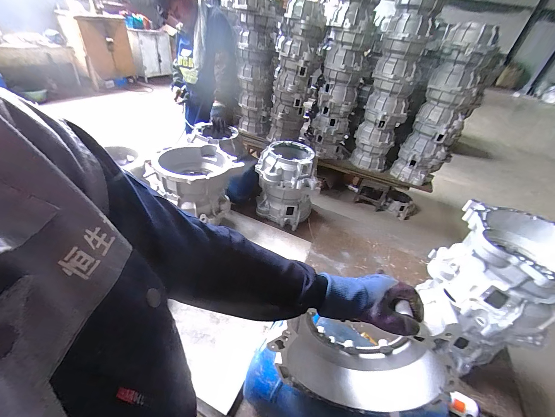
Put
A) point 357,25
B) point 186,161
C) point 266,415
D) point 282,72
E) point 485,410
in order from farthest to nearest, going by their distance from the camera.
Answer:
1. point 282,72
2. point 357,25
3. point 186,161
4. point 485,410
5. point 266,415

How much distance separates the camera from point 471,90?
1.564 meters

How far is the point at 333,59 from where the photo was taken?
1.849 m

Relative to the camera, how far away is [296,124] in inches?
85.61

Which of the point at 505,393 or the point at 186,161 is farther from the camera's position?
the point at 186,161

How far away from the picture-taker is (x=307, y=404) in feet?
1.824

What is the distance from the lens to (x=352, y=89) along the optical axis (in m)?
1.902

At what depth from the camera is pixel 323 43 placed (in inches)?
78.62

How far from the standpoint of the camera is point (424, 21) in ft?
4.982

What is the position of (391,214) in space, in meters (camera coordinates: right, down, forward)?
(1.070, 0.053, 2.304)

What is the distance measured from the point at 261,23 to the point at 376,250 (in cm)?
191.8

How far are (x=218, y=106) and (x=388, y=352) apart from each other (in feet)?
4.964

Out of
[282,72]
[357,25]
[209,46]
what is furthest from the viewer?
[282,72]

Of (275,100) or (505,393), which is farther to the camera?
(275,100)

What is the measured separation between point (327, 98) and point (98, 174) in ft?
6.519

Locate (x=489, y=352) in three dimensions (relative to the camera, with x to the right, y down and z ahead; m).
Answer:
(0.728, 0.494, 0.840)

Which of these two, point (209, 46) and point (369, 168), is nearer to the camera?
point (209, 46)

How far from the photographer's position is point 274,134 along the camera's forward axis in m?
2.372

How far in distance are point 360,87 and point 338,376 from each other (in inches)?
76.57

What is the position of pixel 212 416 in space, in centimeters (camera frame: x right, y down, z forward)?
(-18.4, 58.9, 69.2)

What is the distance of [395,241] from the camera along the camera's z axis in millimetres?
1358

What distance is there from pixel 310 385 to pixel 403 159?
6.332 ft

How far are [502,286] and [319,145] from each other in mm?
1739
